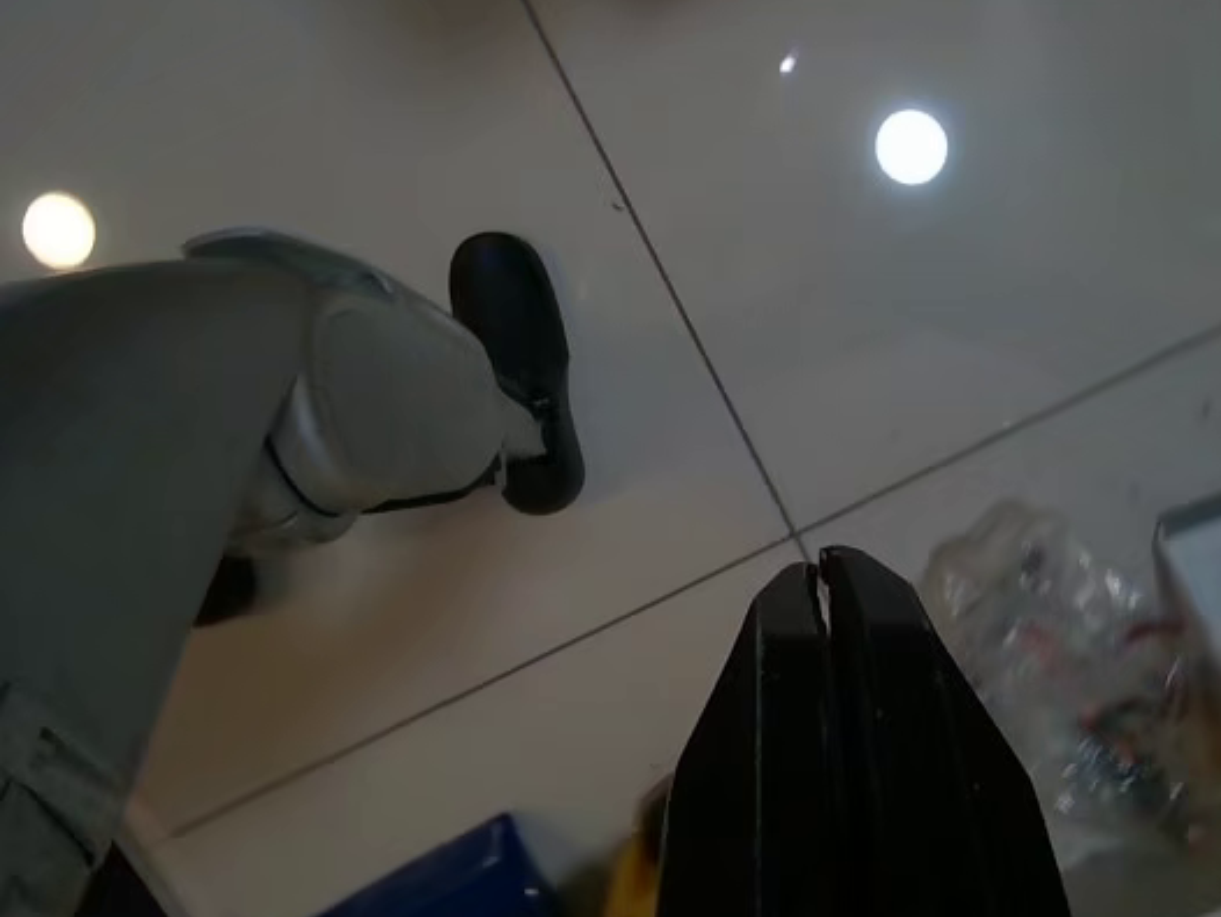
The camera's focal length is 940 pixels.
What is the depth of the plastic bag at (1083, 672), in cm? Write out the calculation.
Real size ≈ 27.2 cm
Endpoints: (998, 508), (1172, 841)
Size in the image = √((1172 − 998)² + (841 − 508)²) = 376 px
Depth = focal length × real size / size in the image = 940 × 27.2 / 376 = 68.0 cm
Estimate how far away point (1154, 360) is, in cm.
66.7
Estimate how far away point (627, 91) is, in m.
0.61
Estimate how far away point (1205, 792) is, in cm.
67.2
